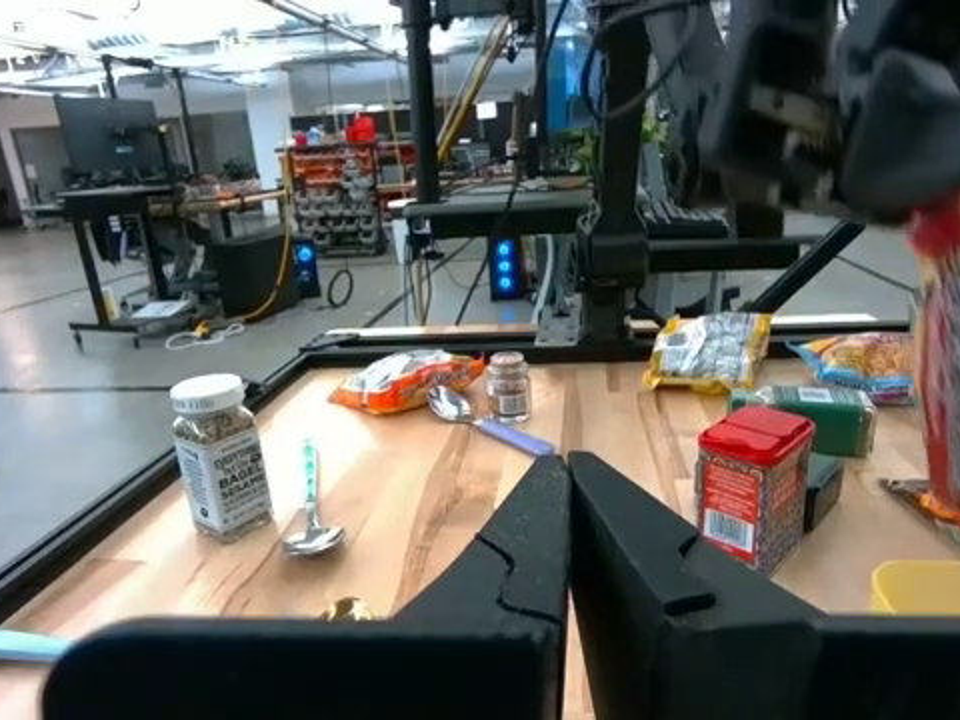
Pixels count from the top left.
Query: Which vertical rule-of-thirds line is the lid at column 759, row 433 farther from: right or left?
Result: left
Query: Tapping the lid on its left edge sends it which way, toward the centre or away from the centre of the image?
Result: away from the centre
